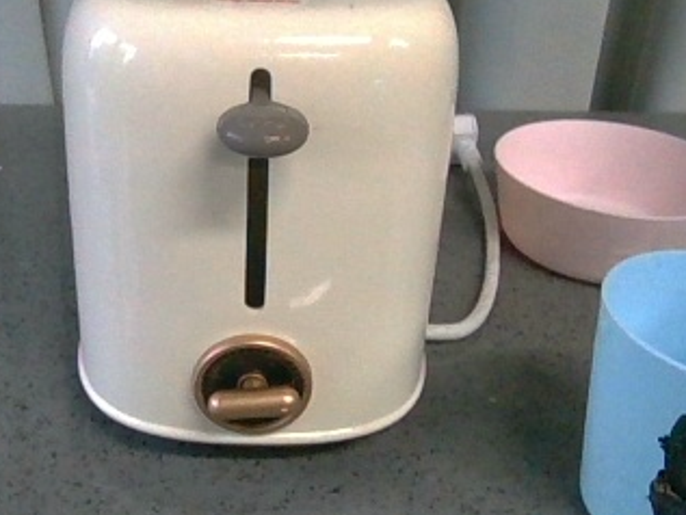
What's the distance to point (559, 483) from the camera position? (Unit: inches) around 12.5 inches
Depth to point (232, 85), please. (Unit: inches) around 9.3 inches
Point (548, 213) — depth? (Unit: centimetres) around 41.7 centimetres
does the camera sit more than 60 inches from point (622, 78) no
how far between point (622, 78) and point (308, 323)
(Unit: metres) around 0.478 metres
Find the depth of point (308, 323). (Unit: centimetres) around 27.7 centimetres
